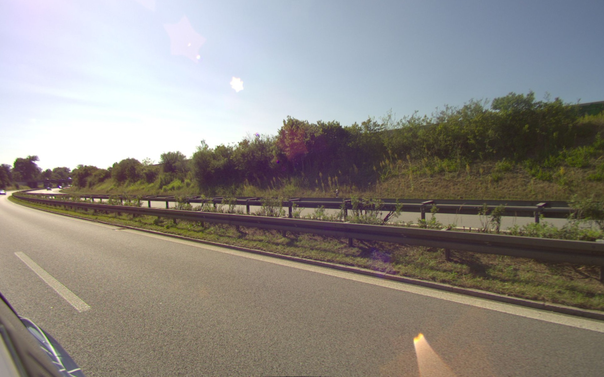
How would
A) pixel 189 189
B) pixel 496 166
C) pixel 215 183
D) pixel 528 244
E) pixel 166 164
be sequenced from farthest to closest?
pixel 166 164 > pixel 189 189 > pixel 215 183 > pixel 496 166 > pixel 528 244

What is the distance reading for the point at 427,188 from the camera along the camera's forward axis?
22486 millimetres

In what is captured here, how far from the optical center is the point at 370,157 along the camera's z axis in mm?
29779

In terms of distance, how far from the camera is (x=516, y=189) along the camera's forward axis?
62.0 feet

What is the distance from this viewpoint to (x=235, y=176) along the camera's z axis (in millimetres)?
41330

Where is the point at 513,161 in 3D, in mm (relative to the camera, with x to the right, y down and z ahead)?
(14388, -1707, 20857)

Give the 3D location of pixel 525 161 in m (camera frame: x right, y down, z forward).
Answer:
(14.70, -1.62, 20.24)

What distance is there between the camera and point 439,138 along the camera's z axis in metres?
25.5

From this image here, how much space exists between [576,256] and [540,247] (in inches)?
14.7

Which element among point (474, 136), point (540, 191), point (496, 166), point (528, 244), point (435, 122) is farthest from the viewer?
point (435, 122)

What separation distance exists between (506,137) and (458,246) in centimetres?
2099

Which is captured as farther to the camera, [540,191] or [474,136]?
[474,136]

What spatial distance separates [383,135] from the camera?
27.8 meters

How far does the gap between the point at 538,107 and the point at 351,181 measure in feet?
46.1

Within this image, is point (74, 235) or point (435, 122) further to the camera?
point (435, 122)

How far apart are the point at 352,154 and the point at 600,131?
17.2m

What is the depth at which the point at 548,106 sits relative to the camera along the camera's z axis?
2094 centimetres

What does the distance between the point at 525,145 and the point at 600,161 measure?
13.6 feet

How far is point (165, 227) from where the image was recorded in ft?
38.8

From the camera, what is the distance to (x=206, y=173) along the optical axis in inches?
1708

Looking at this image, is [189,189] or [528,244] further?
[189,189]

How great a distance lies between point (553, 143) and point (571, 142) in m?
0.86

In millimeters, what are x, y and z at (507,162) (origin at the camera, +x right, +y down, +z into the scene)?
(14029, -1619, 20907)
